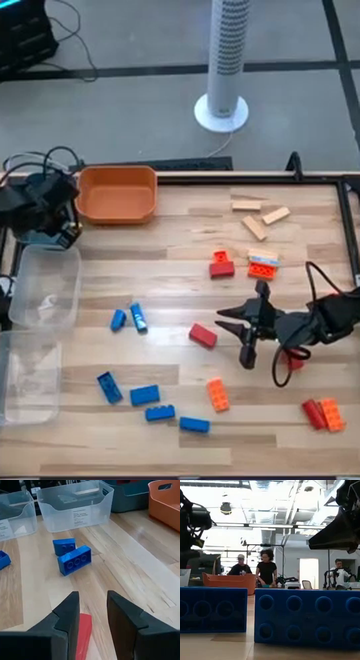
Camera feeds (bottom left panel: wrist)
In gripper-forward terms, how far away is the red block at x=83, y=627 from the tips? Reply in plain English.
The red block at x=83, y=627 is 5.9 cm ahead.
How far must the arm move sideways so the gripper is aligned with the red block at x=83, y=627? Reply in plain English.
Should be 0.2 cm left.
